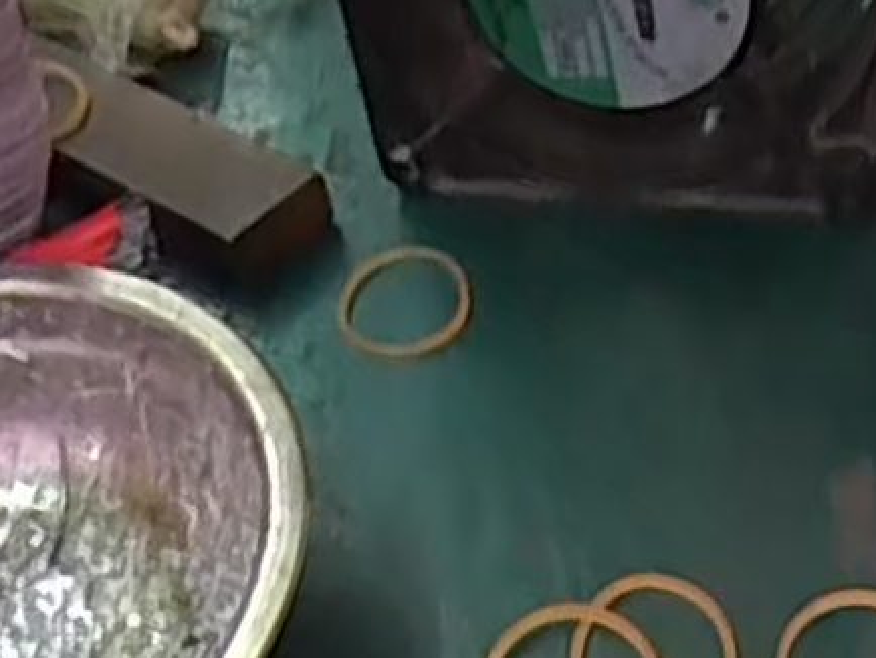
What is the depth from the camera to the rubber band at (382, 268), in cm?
33.3
